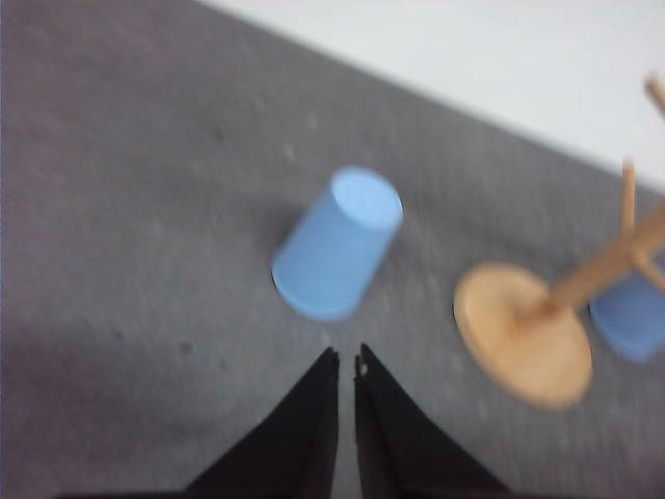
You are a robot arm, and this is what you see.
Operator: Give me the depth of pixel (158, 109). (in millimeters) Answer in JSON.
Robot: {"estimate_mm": 479}
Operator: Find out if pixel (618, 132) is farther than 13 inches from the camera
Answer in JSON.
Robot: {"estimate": true}
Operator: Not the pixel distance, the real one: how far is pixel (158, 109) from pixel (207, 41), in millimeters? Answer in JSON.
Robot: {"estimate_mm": 163}
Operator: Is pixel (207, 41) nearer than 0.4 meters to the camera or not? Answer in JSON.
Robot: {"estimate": false}
